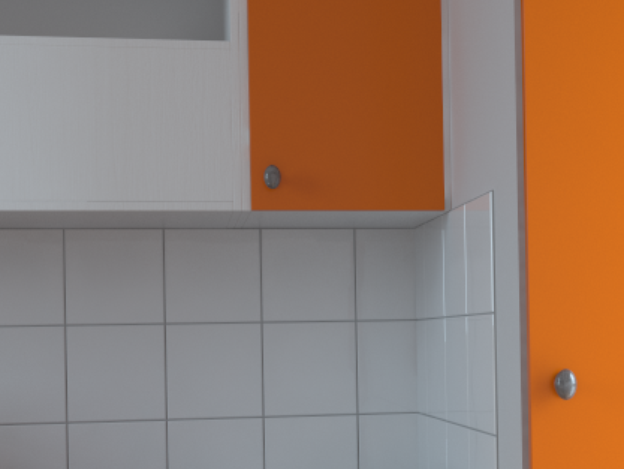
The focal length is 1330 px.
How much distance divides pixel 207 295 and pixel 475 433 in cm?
72

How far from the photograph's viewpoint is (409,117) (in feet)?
7.63

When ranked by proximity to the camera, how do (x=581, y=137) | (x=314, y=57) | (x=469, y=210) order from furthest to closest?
(x=314, y=57)
(x=469, y=210)
(x=581, y=137)

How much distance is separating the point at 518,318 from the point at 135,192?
746 mm

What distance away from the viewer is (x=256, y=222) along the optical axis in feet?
8.28

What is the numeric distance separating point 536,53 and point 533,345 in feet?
1.28

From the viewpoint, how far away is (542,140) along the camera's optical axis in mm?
1761

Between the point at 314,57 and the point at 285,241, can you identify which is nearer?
the point at 314,57

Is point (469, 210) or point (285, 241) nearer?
point (469, 210)

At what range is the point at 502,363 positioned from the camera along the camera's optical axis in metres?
1.96

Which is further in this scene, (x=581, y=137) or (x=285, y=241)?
(x=285, y=241)

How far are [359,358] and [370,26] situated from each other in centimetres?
68

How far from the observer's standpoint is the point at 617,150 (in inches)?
69.4

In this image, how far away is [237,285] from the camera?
2633 millimetres

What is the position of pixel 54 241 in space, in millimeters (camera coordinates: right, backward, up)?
(-489, -2604, -17)

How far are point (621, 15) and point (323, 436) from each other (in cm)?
117

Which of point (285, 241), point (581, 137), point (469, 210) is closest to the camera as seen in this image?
point (581, 137)

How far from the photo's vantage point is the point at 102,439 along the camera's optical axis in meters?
2.58

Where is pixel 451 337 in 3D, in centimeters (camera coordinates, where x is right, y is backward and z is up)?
(24, -231, -18)

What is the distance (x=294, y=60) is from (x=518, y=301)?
2.23 feet

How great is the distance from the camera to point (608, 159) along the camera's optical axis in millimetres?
1761

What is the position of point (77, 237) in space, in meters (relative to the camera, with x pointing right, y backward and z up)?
(-0.45, -2.61, -0.01)

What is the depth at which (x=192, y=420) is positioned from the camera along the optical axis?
2.61 meters
